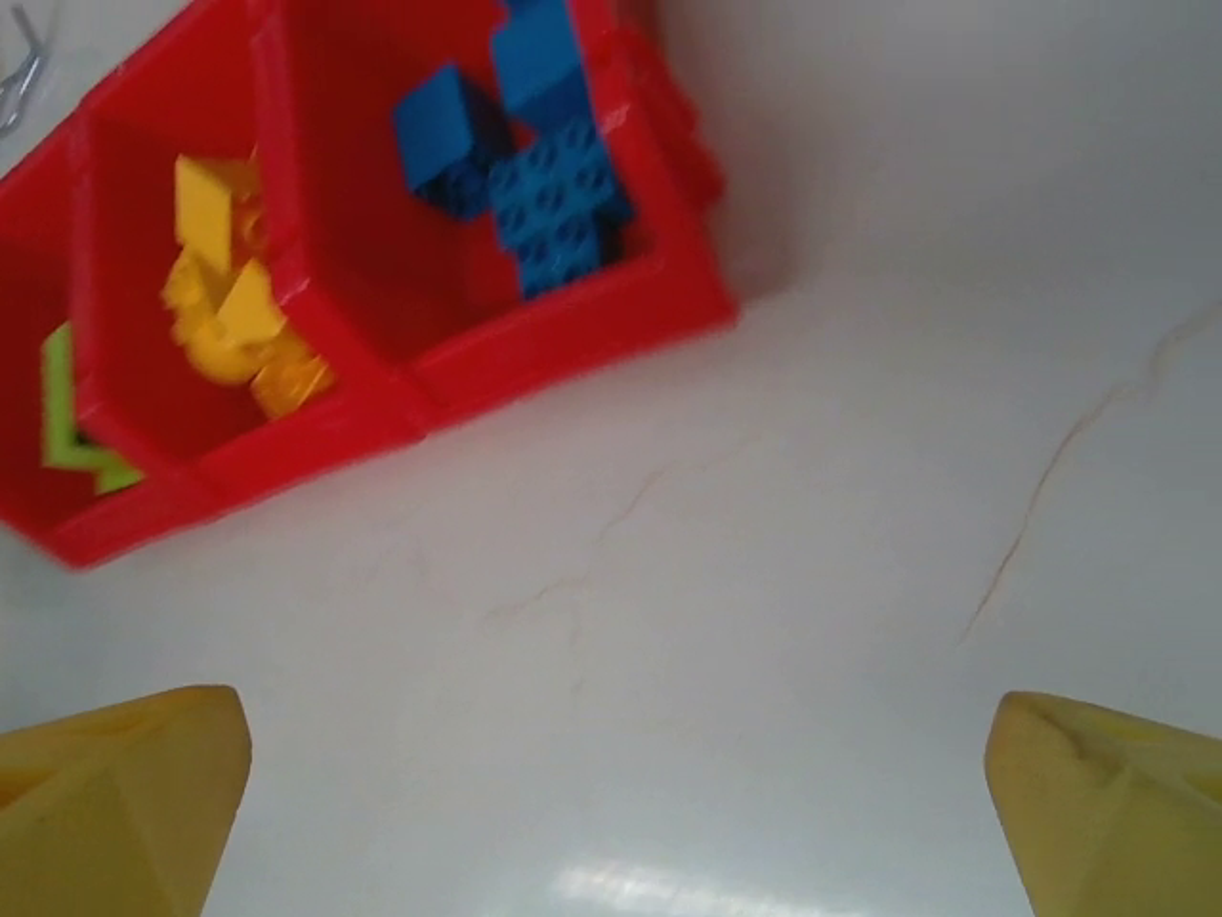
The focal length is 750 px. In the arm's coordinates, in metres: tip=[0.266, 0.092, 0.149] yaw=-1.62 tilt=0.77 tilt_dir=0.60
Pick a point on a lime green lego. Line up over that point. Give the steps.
Lime green lego: at (65, 449)
Going straight down, the gripper lands at: (859, 629)
Error right in the image ~ -0.312 m
Error up in the image ~ 0.062 m
Image right, in the arm's axes = (cos(yaw), sin(yaw)) = (cos(-1.62), sin(-1.62)) = (-0.049, -0.999)
Image up, in the arm's axes = (-sin(yaw), cos(yaw)) = (0.999, -0.049)
Move = error right * image right + error up * image up = -0.312 * (-0.049, -0.999) + 0.062 * (0.999, -0.049) = (0.077, 0.309) m
Target = tip + move = (0.266, 0.092) + (0.077, 0.309) = (0.343, 0.401) m
Length of the move = sqrt(0.077**2 + 0.309**2) = 0.318 m
Lined up to begin with (within 0.02 m)? 0.318 >= 0.02, so no
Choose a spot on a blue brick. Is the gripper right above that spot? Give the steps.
Blue brick: at (451, 128)
Going straight down, the gripper lands at: (859, 629)
Error right in the image ~ -0.126 m
Error up in the image ~ 0.168 m
Image right, in the arm's axes = (cos(yaw), sin(yaw)) = (cos(-1.62), sin(-1.62)) = (-0.049, -0.999)
Image up, in the arm's axes = (-sin(yaw), cos(yaw)) = (0.999, -0.049)
Move = error right * image right + error up * image up = -0.126 * (-0.049, -0.999) + 0.168 * (0.999, -0.049) = (0.174, 0.118) m
Target = tip + move = (0.266, 0.092) + (0.174, 0.118) = (0.440, 0.210) m
Length of the move = sqrt(0.174**2 + 0.118**2) = 0.210 m
Lined up (within 0.02 m)? 0.210 >= 0.02, so no
